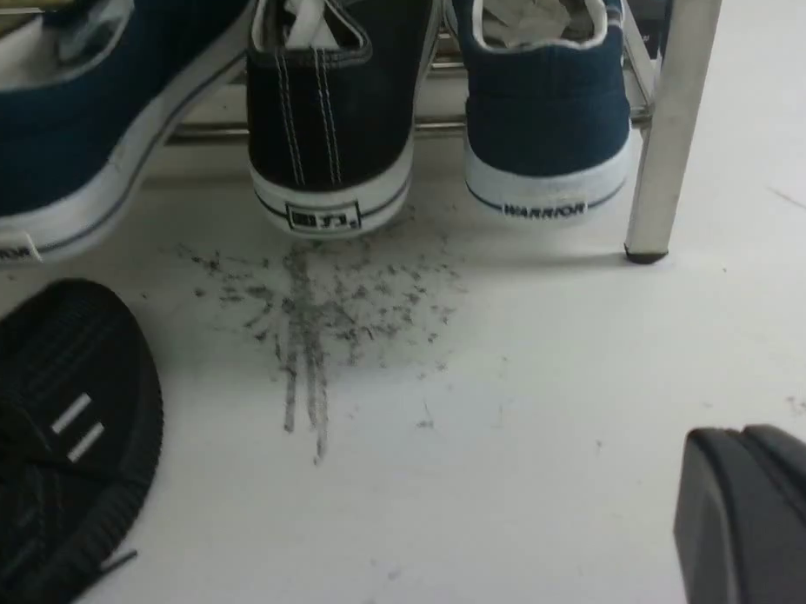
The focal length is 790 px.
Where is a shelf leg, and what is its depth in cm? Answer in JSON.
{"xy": [656, 183], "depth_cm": 38.9}
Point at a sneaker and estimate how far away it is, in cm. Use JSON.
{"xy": [343, 196], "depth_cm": 32.2}
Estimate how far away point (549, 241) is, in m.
0.44
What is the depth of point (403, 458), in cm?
33.8
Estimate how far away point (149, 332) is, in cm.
40.3
